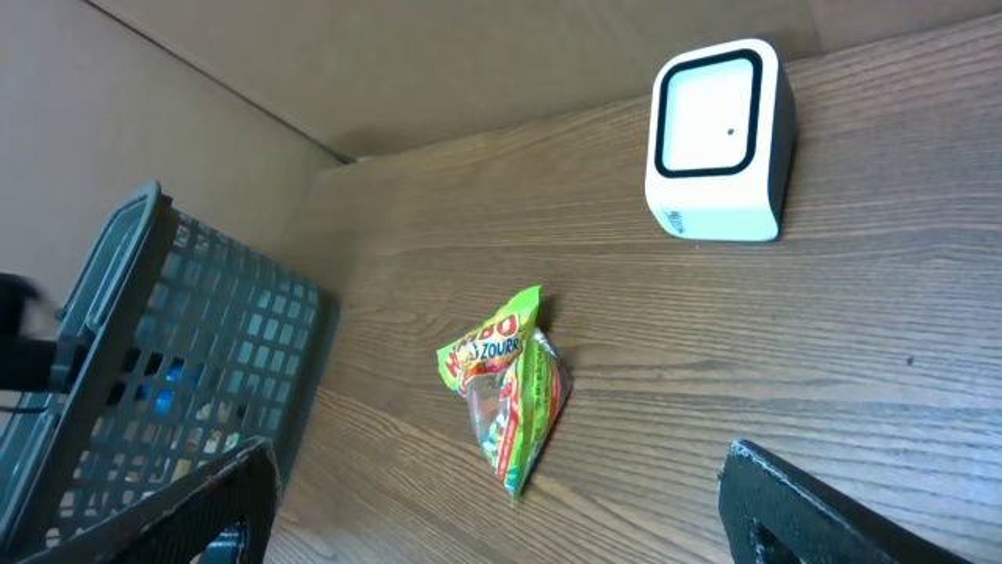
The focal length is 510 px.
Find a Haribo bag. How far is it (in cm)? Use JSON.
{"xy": [498, 365], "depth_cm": 43.7}
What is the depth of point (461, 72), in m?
0.59
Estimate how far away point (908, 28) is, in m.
0.35
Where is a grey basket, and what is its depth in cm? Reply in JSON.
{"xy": [196, 384], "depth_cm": 58.6}
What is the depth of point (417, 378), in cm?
58.1
